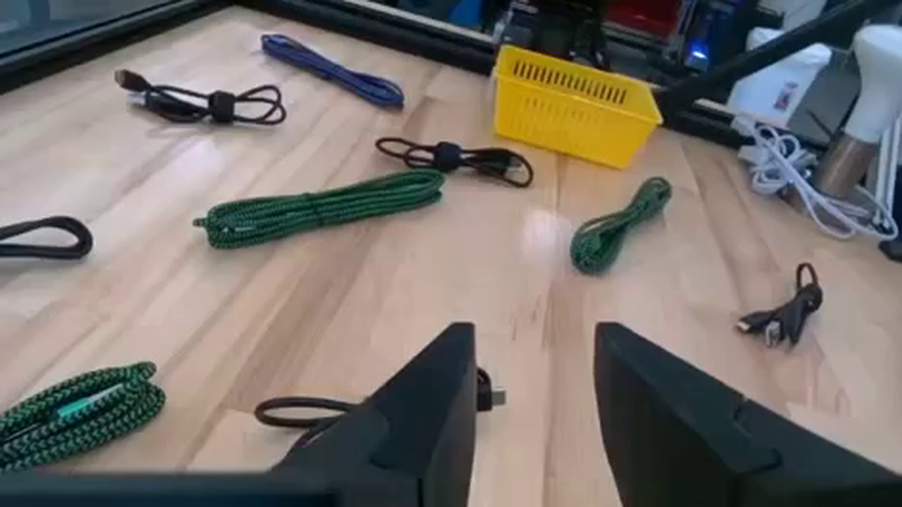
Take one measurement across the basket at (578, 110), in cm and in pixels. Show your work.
Real size ~ 13.9 cm
Edges: (498, 88), (651, 130)
Apparent size = sqrt((651 - 498)**2 + (130 - 88)**2) = 159 px
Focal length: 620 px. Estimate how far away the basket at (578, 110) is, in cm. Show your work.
Distance = focal length * real size / apparent size = 620 * 13.9 / 159 = 54.2 cm
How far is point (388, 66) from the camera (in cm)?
65.7
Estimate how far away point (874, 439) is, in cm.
34.2
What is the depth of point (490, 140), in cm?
55.6
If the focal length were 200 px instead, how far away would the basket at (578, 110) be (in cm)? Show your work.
Distance = focal length * real size / apparent size = 200 * 13.9 / 159 = 17.5 cm
